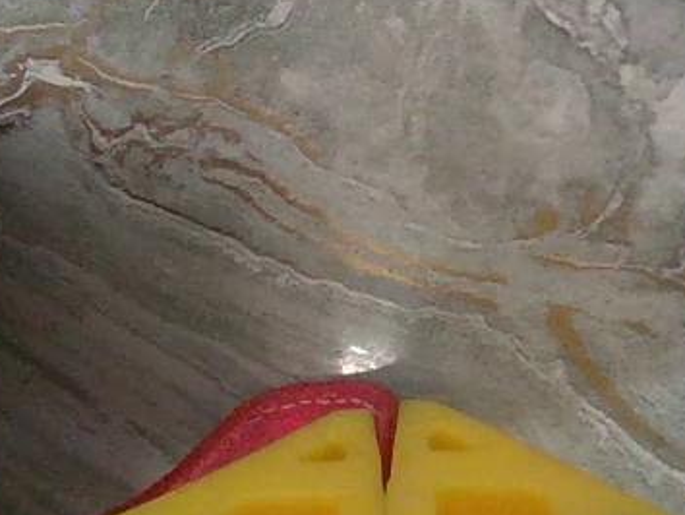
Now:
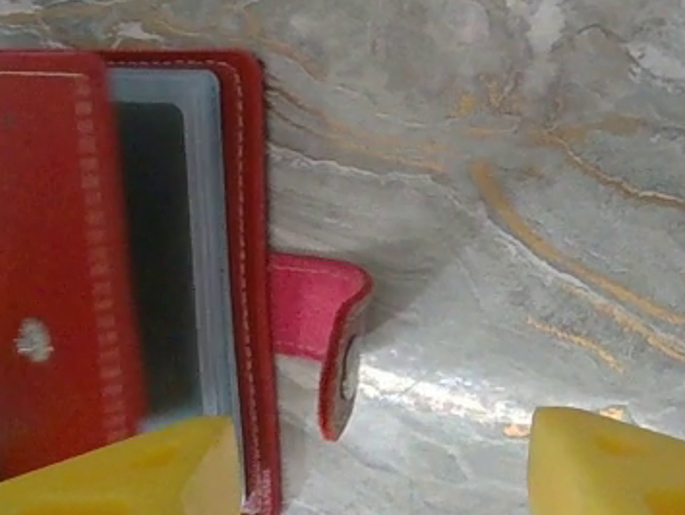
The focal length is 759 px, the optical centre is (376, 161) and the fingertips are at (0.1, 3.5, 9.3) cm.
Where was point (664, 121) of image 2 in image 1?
out of view
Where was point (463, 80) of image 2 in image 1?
[543, 187]
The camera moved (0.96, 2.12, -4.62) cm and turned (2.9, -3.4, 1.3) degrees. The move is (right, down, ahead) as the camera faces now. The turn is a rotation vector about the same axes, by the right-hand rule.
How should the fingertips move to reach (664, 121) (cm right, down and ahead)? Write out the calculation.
In image 1: out of view, so can't triangulate
Estimated depth ≈ 12.1 cm
Right of the camera = (x − centre x) × depth ÷ focal length = (664 − 376) × 12.1 ÷ 759 = 4.6 cm
Down from the camera = (y − centre y) × depth ÷ focal length = (121 − 161) × 12.1 ÷ 759 = -0.6 cm
Offset = (right, down, depth) − fingertips = (4.6, -0.6, 12.1) − (0.1, 3.5, 9.3) = (4.5, -4.1, 2.8) cm
Would closing now pinch that exact spot? no
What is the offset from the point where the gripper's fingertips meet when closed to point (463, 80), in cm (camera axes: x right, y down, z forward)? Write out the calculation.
In image 1: (543, 187)
Lens distortion: small
With the camera's turn undone = (543, 187) rotated by (-2.9, 3.4, -1.3) degrees = (592, 222)
Shift in y = 222 − 80 = 142 px
Pixels from centre = 222 − 161 = 61 px
Depth = (focal length × move down − pixels from centre × move ahead) ÷ shift = (759 × 2.12 − 61 × (-4.62)) ÷ 142 = (1609.08 − (-281.82)) ÷ 142 = 1890.9 ÷ 142 = 13.3 cm
Right of the camera = (x − centre x) × depth ÷ focal length = (463 − 376) × 13.3 ÷ 759 = 1.5 cm
Down from the camera = (y − centre y) × depth ÷ focal length = (80 − 161) × 13.3 ÷ 759 = -1.4 cm
Offset = (right, down, depth) − fingertips = (1.5, -1.4, 13.3) − (0.1, 3.5, 9.3) = (1.4, -4.9, 4.0) cm
Would closing now pinch that exact spot? no
